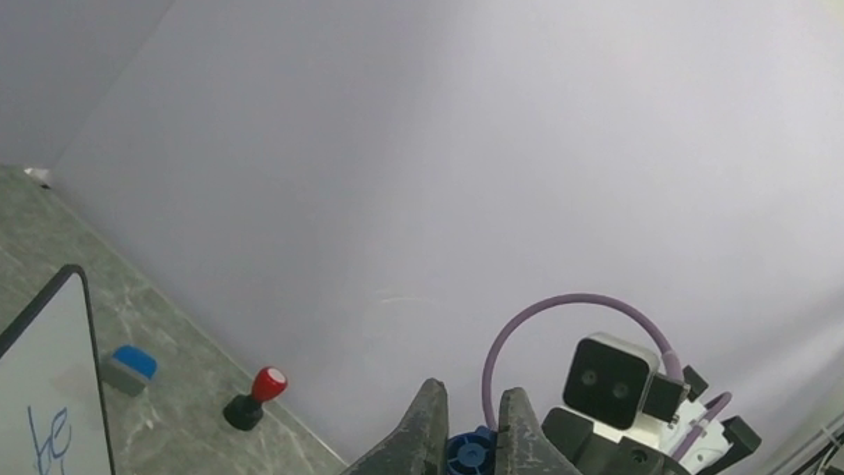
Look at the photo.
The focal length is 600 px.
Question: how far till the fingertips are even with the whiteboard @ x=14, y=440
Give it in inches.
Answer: 2.6 inches.

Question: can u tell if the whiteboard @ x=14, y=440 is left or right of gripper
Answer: Left.

